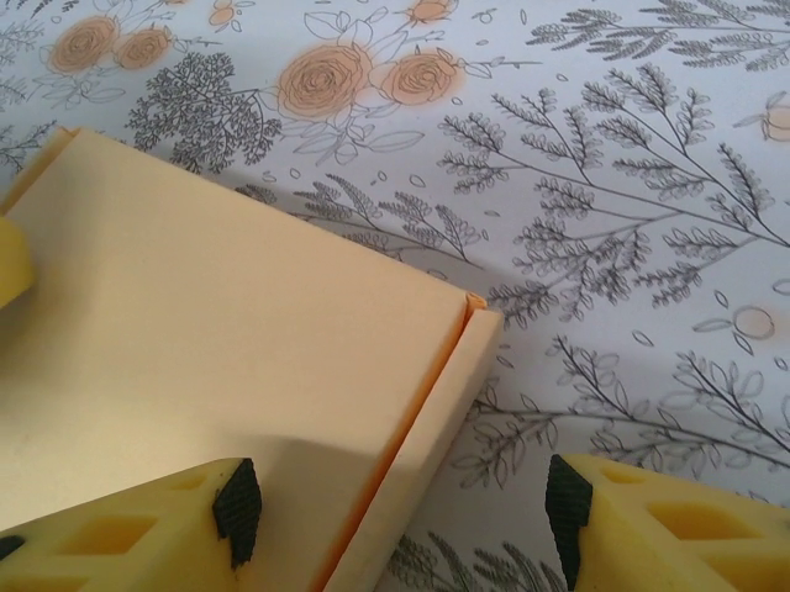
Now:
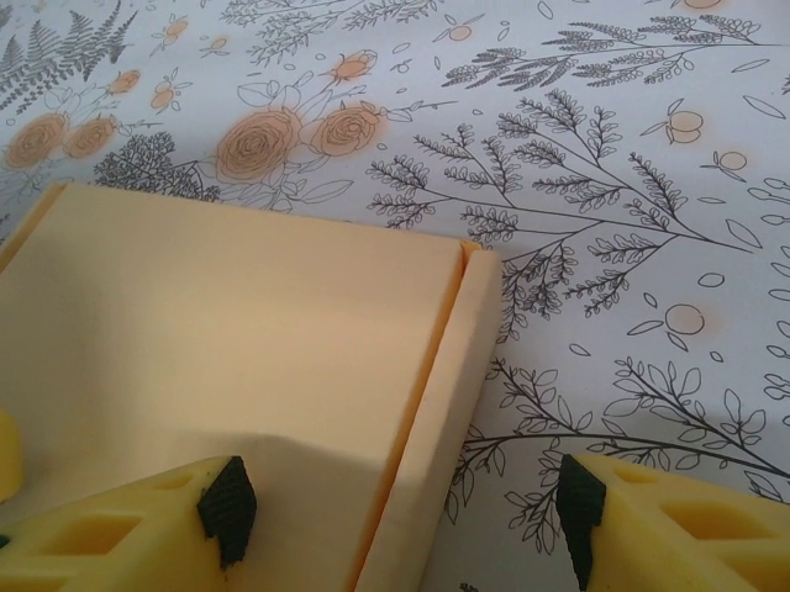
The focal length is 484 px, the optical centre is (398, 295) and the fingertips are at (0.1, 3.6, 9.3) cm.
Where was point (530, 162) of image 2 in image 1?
[613, 139]
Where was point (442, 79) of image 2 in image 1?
[527, 36]
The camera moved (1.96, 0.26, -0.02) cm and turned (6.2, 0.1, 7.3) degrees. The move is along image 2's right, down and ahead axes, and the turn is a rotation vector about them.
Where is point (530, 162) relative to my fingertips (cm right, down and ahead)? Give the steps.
In image 1: (613, 139)
Lens distortion: small
Without the rotation = (613, 139) rotated by (-6.2, -0.1, -7.3) degrees = (588, 170)
Parallax in x = 588 - 530 = 58 px
Pixels from centre = 588 - 398 = 190 px
Depth = (focal length × move right - pixels from centre × move ahead) / parallax = (484 × 1.96 - 190 × (-0.02)) / 58 = (948.64 - (-3.8)) / 58 = 952.44 / 58 = 16.4 cm
Right of the camera = (x - centre x) × depth / focal length = (530 - 398) × 16.4 / 484 = 4.5 cm
Down from the camera = (y - centre y) × depth / focal length = (162 - 295) × 16.4 / 484 = -4.5 cm
Offset = (right, down, depth) - fingertips = (4.5, -4.5, 16.4) - (0.1, 3.6, 9.3) = (4.4, -8.1, 7.1) cm
If I closed now, would that point be between the fingertips? no
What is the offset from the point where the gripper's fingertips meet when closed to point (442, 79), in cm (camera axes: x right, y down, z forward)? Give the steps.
In image 1: (527, 36)
Lens distortion: small
Without the rotation = (527, 36) rotated by (-6.2, -0.1, -7.3) degrees = (491, 87)
Parallax in x = 491 - 442 = 49 px
Pixels from centre = 491 - 398 = 93 px
Depth = (focal length × move right - pixels from centre × move ahead) / parallax = (484 × 1.96 - 93 × (-0.02)) / 49 = (948.64 - (-1.86)) / 49 = 950.5 / 49 = 19.4 cm
Right of the camera = (x - centre x) × depth / focal length = (442 - 398) × 19.4 / 484 = 1.8 cm
Down from the camera = (y - centre y) × depth / focal length = (79 - 295) × 19.4 / 484 = -8.7 cm
Offset = (right, down, depth) - fingertips = (1.8, -8.7, 19.4) - (0.1, 3.6, 9.3) = (1.7, -12.3, 10.1) cm
If I closed now, would that point be between the fingertips? no
